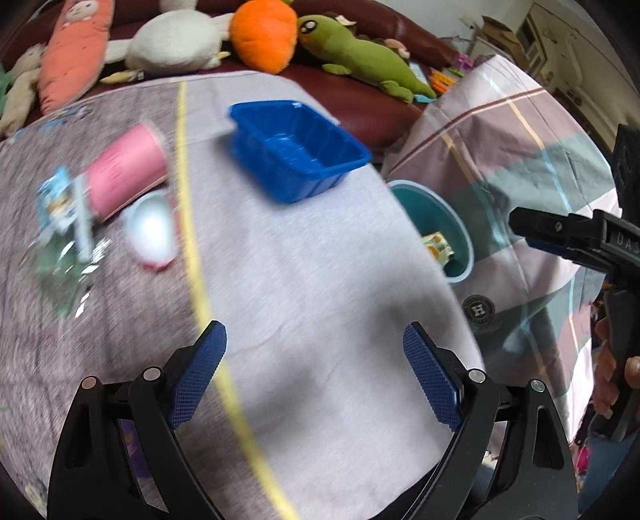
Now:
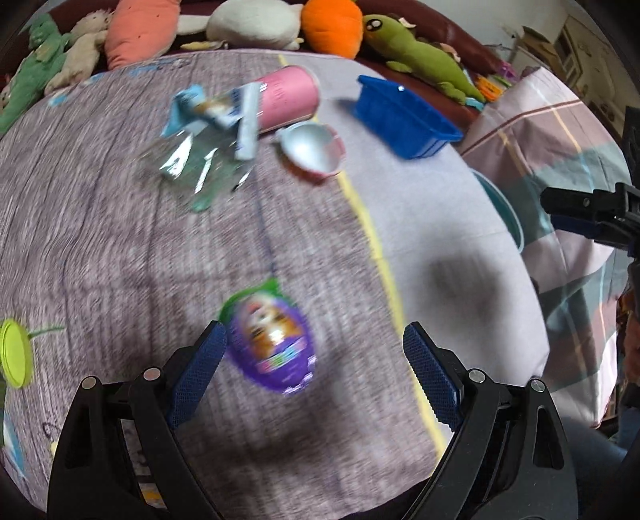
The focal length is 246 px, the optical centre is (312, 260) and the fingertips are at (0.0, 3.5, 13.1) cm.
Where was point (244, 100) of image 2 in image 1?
[76, 197]
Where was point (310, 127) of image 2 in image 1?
[153, 200]
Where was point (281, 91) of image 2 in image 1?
[118, 167]
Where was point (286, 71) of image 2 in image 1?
[128, 134]
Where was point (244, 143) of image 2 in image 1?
[80, 246]
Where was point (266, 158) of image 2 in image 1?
[118, 243]
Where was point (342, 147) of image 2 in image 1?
[180, 222]
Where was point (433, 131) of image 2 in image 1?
[308, 173]
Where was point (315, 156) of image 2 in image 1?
[150, 241]
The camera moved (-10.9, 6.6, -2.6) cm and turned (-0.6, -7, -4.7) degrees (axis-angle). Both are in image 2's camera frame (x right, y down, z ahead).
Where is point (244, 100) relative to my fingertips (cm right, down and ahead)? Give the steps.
Same point in image 1: (76, 197)
Lens distortion: too large to triangulate
Estimated depth ≈ 16.4 cm
Right of the camera ≈ -5.6 cm
Down from the camera ≈ -13.0 cm
Offset = (right, down, depth) - fingertips = (-5.6, -13.0, 16.4) - (0.0, 3.5, 13.1) = (-5.6, -16.5, 3.3) cm
Is that point where the fingertips would close? no
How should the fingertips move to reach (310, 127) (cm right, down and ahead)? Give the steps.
Same point in image 1: (153, 200)
Lens distortion: too large to triangulate
Estimated depth ≈ 21.7 cm
Right of the camera ≈ -0.2 cm
Down from the camera ≈ -13.1 cm
Offset = (right, down, depth) - fingertips = (-0.2, -13.1, 21.7) - (0.0, 3.5, 13.1) = (-0.2, -16.6, 8.6) cm
Is that point where the fingertips would close? no
